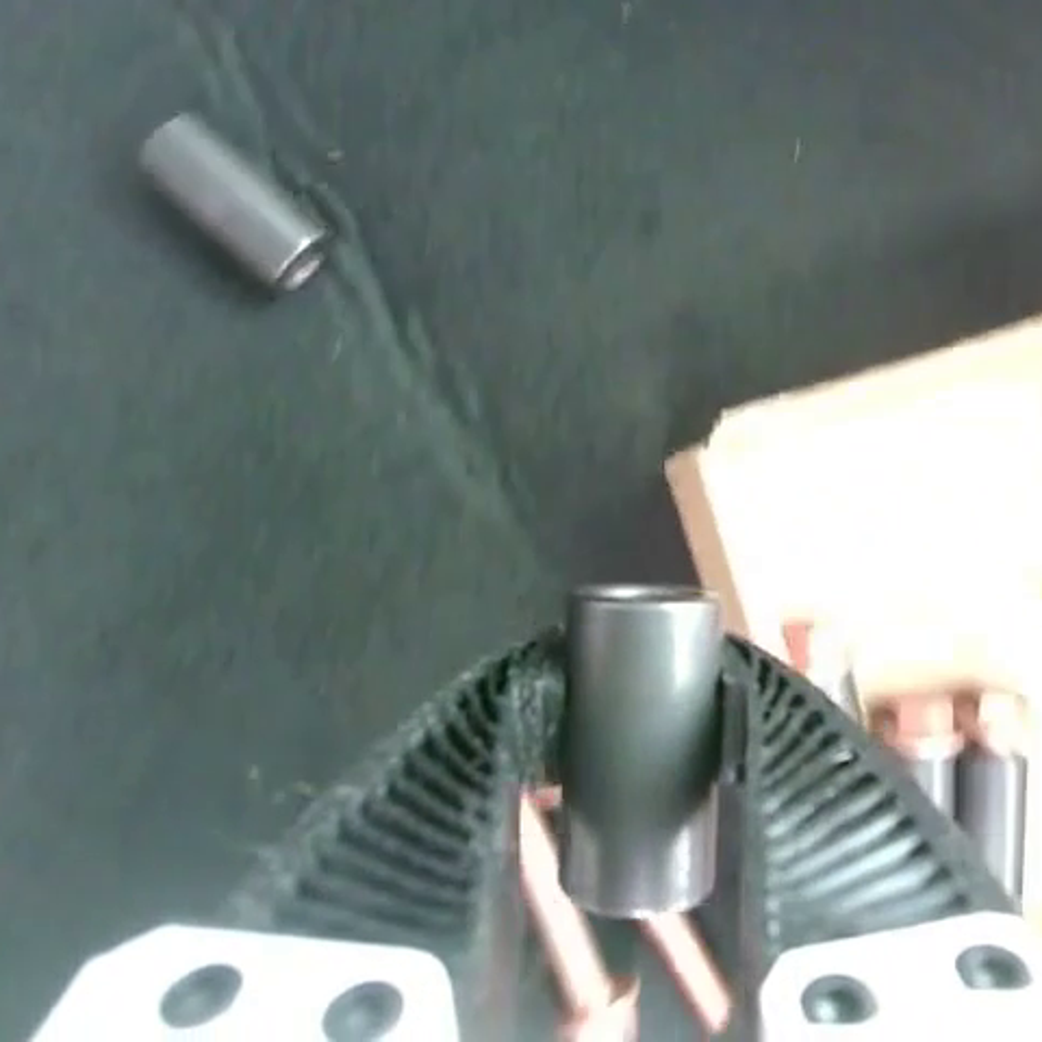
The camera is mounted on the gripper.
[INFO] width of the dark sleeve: 0.8 inches
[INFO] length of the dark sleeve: 1.6 inches
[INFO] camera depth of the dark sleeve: 4.7 inches
